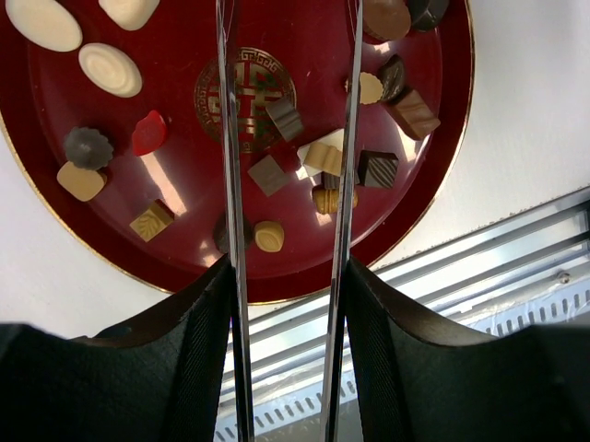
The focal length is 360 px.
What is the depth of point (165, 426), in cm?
6.7
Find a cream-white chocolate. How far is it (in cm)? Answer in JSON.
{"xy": [105, 64], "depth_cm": 22.2}
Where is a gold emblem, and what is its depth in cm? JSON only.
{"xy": [263, 80], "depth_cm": 24.6}
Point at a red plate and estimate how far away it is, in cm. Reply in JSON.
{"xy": [298, 40], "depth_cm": 23.9}
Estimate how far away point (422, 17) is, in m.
0.219
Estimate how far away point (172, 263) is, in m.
0.288
